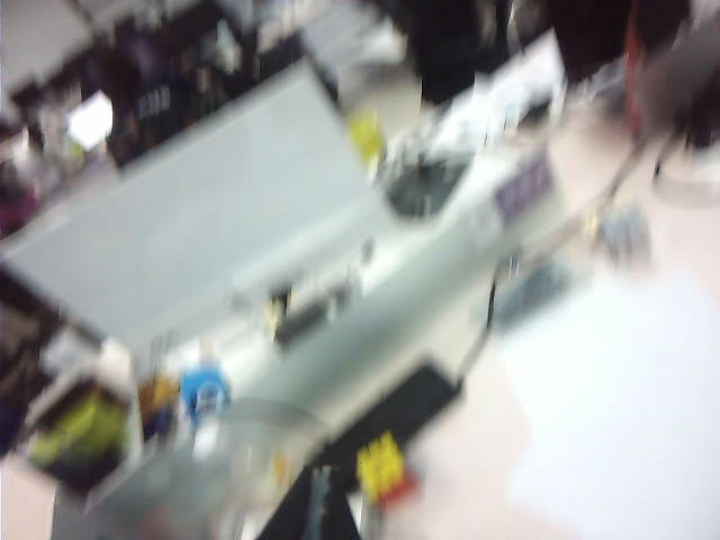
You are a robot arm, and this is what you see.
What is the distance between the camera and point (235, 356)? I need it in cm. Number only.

100.0

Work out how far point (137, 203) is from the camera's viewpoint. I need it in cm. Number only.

76.0

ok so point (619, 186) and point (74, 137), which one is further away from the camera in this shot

point (74, 137)

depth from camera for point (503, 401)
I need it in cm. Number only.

72.1

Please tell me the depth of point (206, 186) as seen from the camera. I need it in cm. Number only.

77.4

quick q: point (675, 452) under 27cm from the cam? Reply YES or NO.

NO.

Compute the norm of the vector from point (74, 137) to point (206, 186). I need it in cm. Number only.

329.1

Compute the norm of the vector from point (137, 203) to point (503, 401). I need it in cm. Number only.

60.5

